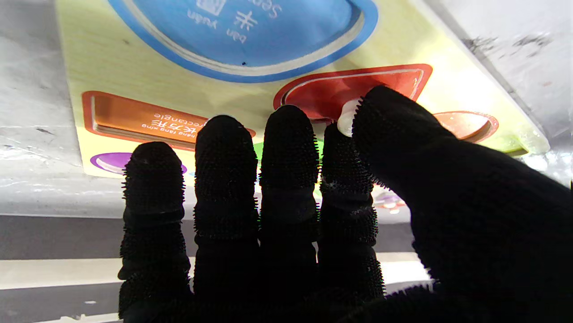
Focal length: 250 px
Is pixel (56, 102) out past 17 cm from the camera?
no
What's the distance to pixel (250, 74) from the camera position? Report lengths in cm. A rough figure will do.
7 cm
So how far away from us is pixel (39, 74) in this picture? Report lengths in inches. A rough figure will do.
3 in
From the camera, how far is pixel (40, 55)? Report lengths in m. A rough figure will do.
0.07 m
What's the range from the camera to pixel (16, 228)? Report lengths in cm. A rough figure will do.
35 cm
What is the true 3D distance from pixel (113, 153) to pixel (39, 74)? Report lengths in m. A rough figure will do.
0.06 m
